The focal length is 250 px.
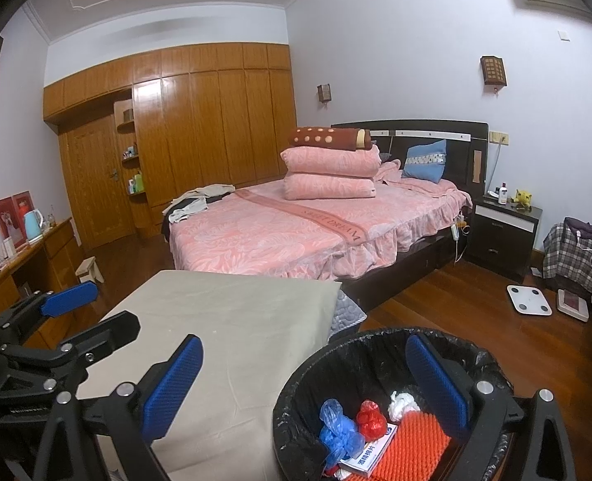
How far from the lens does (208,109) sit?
2.93 m

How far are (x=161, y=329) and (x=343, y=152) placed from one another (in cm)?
134.8

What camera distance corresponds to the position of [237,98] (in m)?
3.09

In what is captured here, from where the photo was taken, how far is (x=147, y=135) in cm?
260.8

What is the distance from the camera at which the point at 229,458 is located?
0.748ft

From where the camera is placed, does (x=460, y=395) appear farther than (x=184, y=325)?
No

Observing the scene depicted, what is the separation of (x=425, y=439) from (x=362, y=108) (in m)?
2.92

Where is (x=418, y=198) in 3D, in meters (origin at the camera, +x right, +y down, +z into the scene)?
(0.790, -0.287, 1.493)

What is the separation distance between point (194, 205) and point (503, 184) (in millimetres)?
2199

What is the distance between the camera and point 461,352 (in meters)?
0.32

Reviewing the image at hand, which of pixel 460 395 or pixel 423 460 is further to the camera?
pixel 423 460

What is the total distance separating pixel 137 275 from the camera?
6.517 ft

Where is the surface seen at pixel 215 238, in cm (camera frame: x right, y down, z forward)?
(-36.4, -1.2, 111.6)

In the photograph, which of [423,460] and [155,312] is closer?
[423,460]

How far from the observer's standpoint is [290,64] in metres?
3.28

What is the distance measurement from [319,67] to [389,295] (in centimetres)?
307.2

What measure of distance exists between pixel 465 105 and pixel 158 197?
11.410 feet

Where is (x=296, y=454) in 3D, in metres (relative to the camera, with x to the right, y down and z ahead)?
(-0.001, 0.244, 0.215)

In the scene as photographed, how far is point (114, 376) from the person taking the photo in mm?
350

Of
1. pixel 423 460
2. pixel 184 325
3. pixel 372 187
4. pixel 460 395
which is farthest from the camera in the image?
pixel 372 187

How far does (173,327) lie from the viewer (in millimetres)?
498

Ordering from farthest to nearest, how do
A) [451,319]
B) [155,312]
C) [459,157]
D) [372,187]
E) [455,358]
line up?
[459,157], [372,187], [451,319], [155,312], [455,358]

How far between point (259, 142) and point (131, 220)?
220.9 cm
